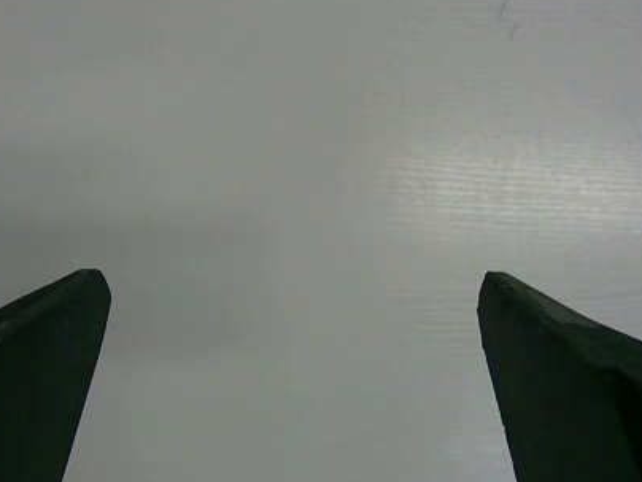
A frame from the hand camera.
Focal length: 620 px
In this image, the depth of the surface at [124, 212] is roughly 0.38 metres.
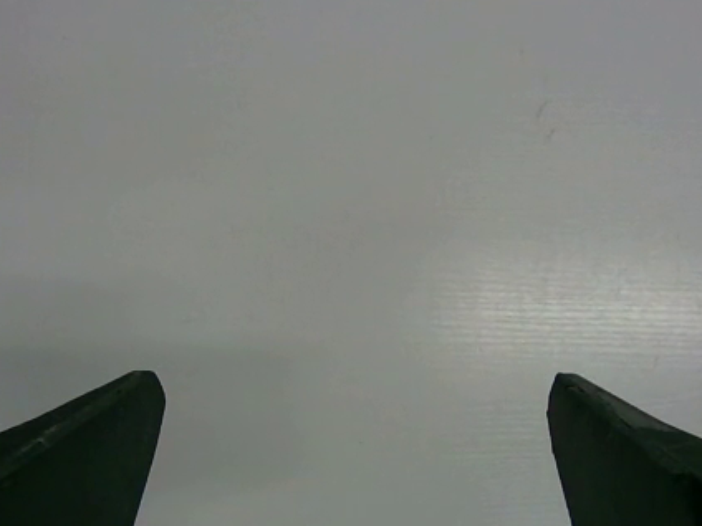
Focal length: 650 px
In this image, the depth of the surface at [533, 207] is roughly 0.40 metres.
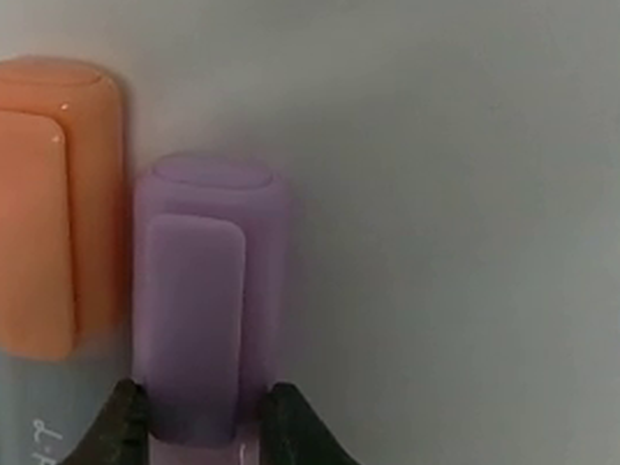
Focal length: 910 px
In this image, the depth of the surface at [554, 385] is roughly 0.15 metres.
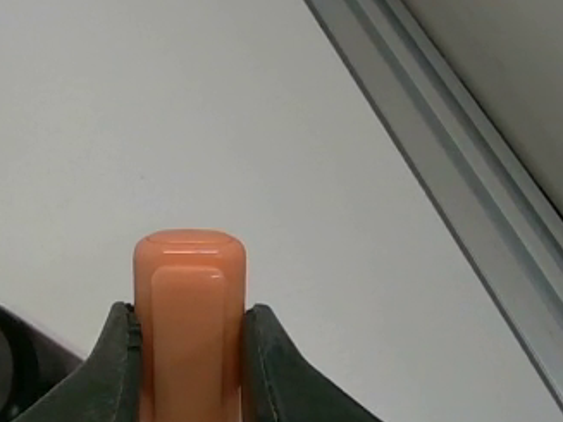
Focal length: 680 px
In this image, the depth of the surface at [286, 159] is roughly 0.37 metres.
